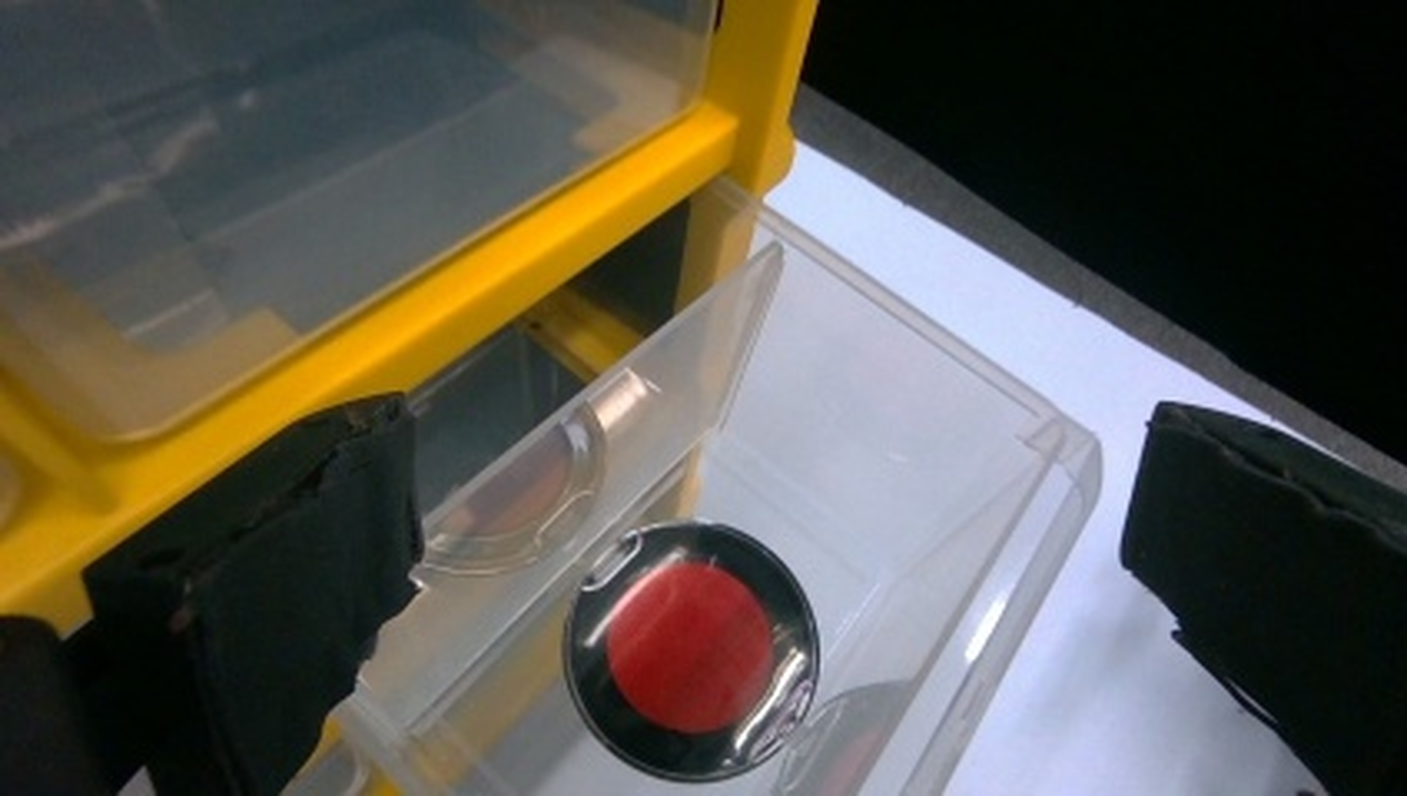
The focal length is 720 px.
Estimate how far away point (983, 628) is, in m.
0.118
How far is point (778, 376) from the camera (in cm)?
18.9
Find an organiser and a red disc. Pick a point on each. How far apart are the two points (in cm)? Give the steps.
Organiser: at (804, 419), depth ≈ 19.4 cm
Red disc: at (691, 625), depth ≈ 17.5 cm
Offset in the image plane ≈ 5.8 cm
Depth offset = 19.4 − 17.5 = 1.9 cm
Distance = √(offset in the image plane² + depth offset²) = √(5.8² + 1.9²) = 6.1 cm
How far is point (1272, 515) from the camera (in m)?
0.070
